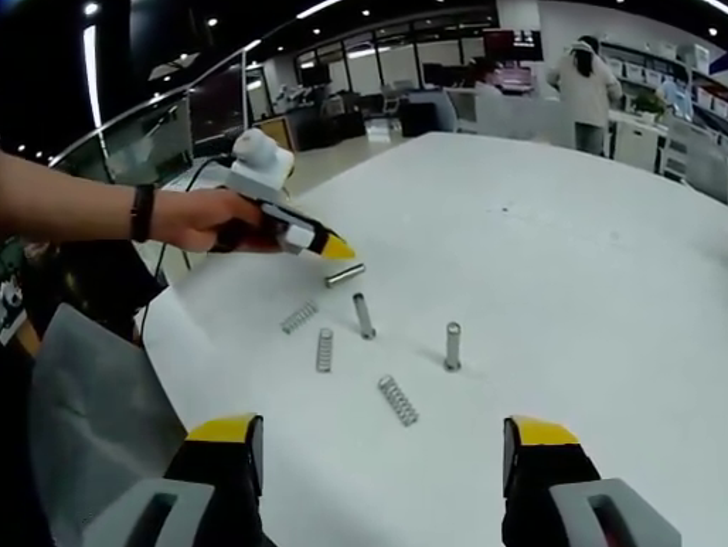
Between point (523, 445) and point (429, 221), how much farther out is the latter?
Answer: 44.1 centimetres
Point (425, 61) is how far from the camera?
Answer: 451.6 centimetres
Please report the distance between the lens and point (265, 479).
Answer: 21.3 centimetres
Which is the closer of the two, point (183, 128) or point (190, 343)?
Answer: point (190, 343)
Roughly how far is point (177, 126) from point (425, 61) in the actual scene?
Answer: 482.8 centimetres
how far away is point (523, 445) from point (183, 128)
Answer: 639.7 centimetres
